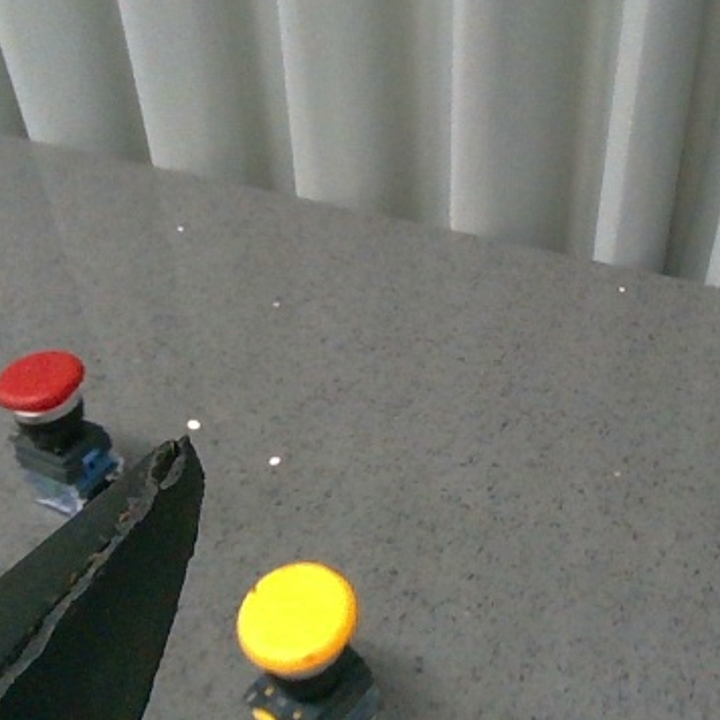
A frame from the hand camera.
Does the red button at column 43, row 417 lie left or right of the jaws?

Looks like left.

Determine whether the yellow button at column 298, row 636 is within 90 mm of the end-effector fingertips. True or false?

False.

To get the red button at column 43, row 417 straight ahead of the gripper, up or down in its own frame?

You'd move down.

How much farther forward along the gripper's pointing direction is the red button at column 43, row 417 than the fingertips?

The red button at column 43, row 417 is 20 cm ahead.

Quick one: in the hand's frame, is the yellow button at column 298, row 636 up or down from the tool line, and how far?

It's 16 cm down.

